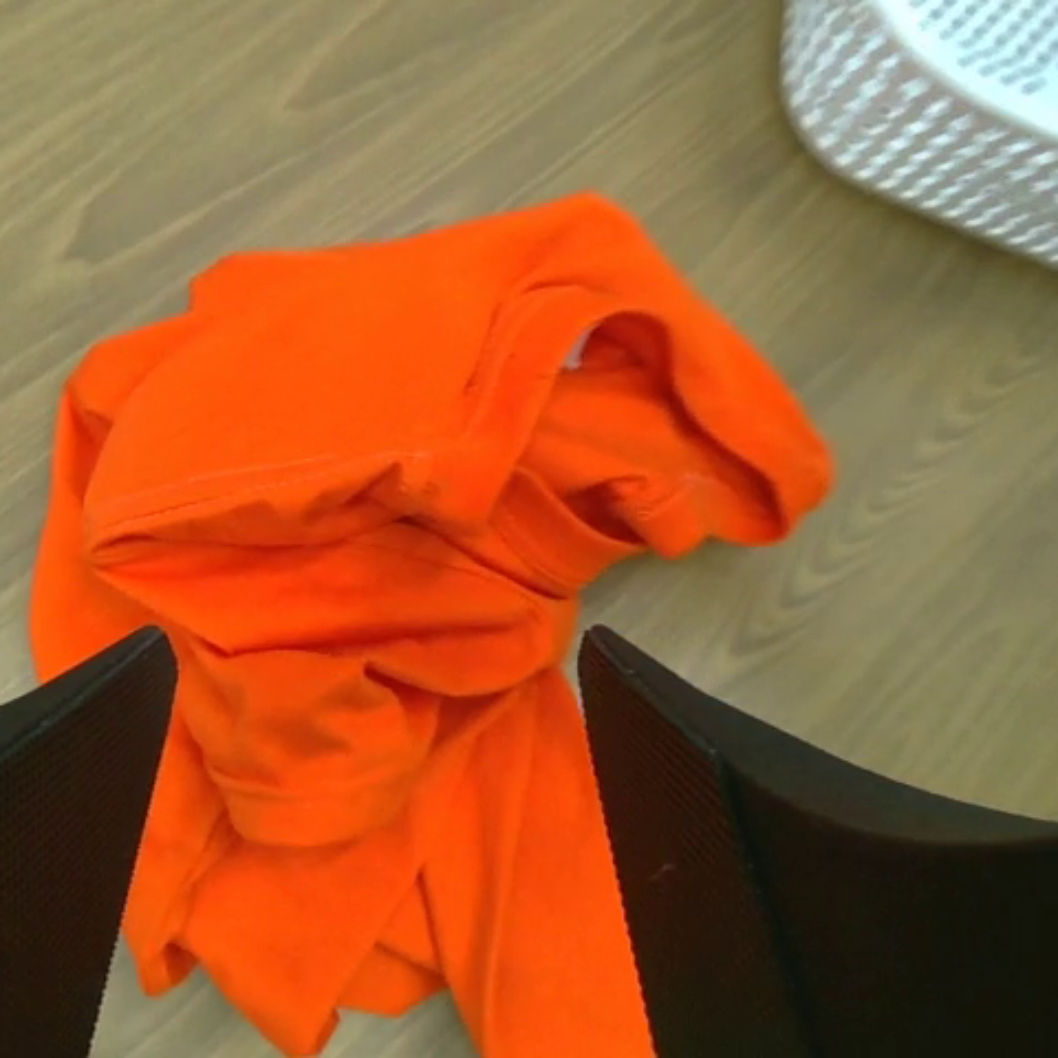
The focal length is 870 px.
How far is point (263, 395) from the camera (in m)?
0.25
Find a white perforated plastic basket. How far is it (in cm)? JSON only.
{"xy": [962, 109], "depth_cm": 30.9}
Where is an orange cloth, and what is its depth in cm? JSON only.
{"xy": [360, 474], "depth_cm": 23.2}
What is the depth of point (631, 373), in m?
0.31
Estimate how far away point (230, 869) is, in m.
0.26
